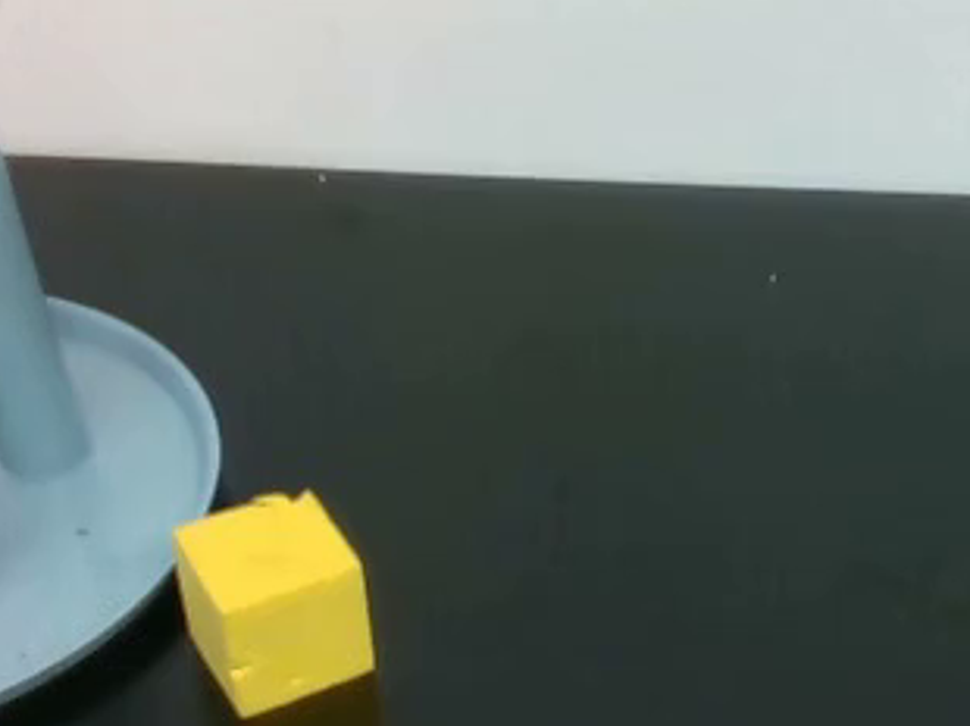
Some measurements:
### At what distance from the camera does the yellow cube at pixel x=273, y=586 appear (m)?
0.368 m

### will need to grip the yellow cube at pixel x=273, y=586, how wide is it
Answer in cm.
3.8 cm

